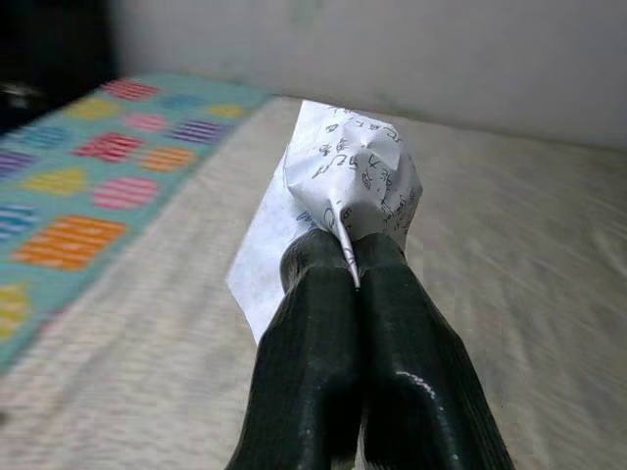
**Question:** How much further away from here is pixel 481,278 than pixel 291,270?
**Answer:** Approximately 0.623 m.

**Question:** Would you say pixel 579,175 or pixel 532,429 is farther from the camera?
**Answer:** The more distant is pixel 579,175.

**Question:** How far is it from pixel 579,175 over to pixel 481,278?
**Answer:** The distance is about 0.591 m.

**Question:** Does pixel 597,314 or pixel 549,173 sit farther from the camera?
**Answer:** Pixel 549,173, it's more distant.

**Question:** From where this photo was taken, how far away is pixel 466,176?
**Answer:** 1.001 m.

**Question:** What's the as-the-crow-flies distance from pixel 532,429 to pixel 291,270?
**Answer:** 0.540 m or so.

